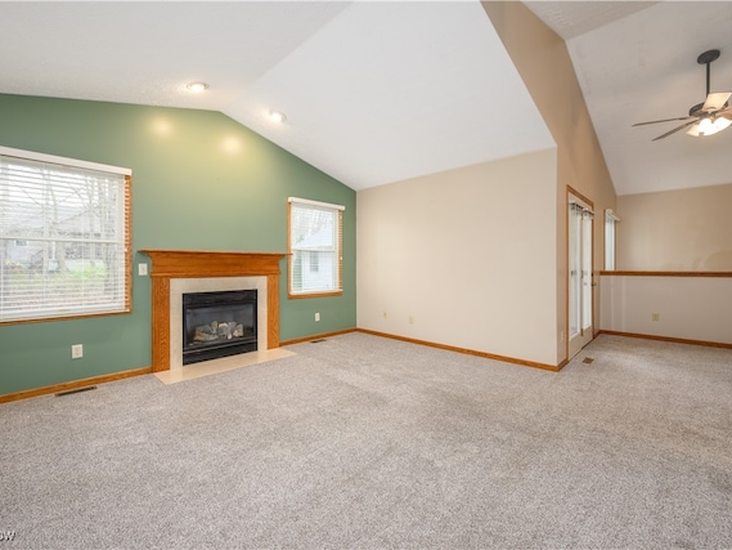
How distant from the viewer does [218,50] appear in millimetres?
2792

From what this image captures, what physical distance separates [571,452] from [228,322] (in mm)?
3800

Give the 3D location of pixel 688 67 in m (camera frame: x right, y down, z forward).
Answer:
(3.64, -2.34, 4.00)

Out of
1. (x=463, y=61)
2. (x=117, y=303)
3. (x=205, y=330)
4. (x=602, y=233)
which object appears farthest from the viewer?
(x=602, y=233)

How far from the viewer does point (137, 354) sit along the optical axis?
139 inches

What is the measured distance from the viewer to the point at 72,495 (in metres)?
1.69

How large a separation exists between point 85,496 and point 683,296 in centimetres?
727

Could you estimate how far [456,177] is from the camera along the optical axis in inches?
179

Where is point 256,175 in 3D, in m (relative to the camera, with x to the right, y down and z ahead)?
(-1.47, -1.32, 4.52)

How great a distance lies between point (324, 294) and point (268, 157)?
2.15 m

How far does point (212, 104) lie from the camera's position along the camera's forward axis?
12.8 ft

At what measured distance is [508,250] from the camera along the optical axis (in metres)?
4.08

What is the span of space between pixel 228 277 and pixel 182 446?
239cm

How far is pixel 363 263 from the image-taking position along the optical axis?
5.81 m

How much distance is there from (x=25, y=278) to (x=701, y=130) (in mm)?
6741

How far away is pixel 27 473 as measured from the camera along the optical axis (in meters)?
1.86

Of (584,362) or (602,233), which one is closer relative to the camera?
(584,362)

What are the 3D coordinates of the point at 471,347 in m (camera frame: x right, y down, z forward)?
(1.33, 0.92, 4.42)

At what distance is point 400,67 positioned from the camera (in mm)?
3032

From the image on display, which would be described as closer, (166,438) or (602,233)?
(166,438)

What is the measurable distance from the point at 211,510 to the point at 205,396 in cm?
158

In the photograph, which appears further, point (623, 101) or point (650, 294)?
point (650, 294)

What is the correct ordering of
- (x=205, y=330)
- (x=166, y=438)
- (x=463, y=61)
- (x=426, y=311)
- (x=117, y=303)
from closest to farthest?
(x=166, y=438)
(x=463, y=61)
(x=117, y=303)
(x=205, y=330)
(x=426, y=311)
